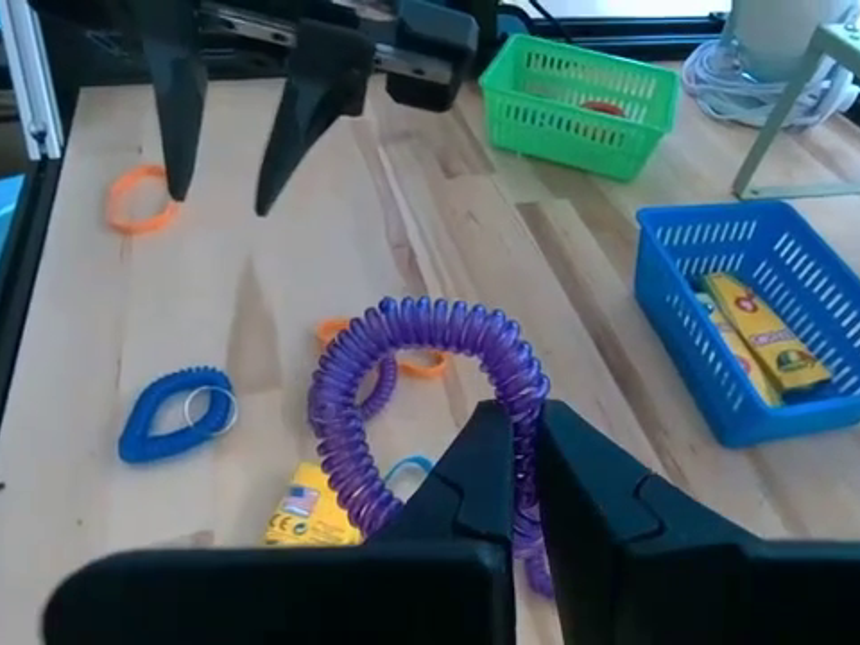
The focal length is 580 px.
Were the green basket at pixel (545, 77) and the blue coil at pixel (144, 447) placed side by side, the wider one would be the green basket.
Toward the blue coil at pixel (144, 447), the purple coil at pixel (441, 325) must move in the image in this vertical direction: down.
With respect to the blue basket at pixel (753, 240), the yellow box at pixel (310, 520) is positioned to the left in the frame.
